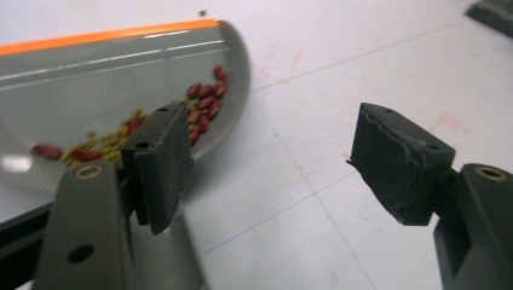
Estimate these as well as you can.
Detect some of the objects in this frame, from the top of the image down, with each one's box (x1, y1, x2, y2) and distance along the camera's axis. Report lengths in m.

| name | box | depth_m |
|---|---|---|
| gray dustpan | [0, 19, 250, 195] | 0.180 |
| red bean | [213, 65, 226, 81] | 0.208 |
| red bean | [214, 81, 226, 99] | 0.201 |
| red bean | [188, 82, 202, 99] | 0.196 |
| red bean | [197, 85, 214, 99] | 0.197 |
| red bean | [198, 95, 215, 110] | 0.191 |
| red bean | [208, 100, 221, 120] | 0.191 |
| black object | [0, 103, 194, 290] | 0.060 |
| black object | [348, 104, 513, 290] | 0.086 |
| red bean | [188, 110, 202, 124] | 0.184 |
| red bean | [200, 115, 209, 134] | 0.185 |
| red bean | [127, 117, 142, 135] | 0.176 |
| red bean | [189, 128, 201, 146] | 0.178 |
| red bean | [33, 144, 63, 160] | 0.158 |
| red bean | [71, 149, 102, 162] | 0.161 |

